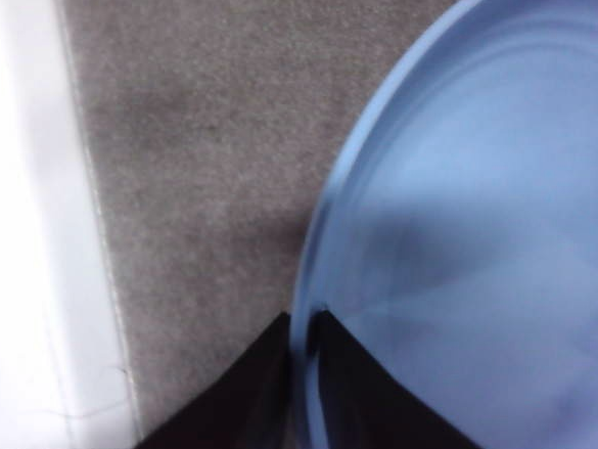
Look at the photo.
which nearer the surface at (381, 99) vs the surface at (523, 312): the surface at (381, 99)
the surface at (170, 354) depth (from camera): 14.3cm
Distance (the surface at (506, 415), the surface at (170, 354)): 10.6cm
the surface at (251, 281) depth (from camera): 14.7cm
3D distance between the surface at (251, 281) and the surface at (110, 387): 5.2cm
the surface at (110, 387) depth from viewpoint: 14.0cm
